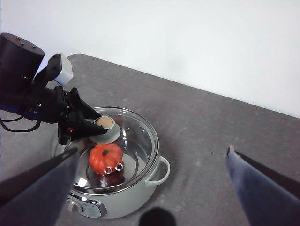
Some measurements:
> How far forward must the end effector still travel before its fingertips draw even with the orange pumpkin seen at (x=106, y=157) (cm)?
31.0 cm
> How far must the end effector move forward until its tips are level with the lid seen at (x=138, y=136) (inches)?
15.6 in
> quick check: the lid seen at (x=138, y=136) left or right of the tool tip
left
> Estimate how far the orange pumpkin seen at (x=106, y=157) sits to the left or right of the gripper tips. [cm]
left by 11.1 cm
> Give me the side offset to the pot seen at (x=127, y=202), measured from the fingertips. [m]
left by 0.055 m
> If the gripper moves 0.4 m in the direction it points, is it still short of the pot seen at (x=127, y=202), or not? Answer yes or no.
no
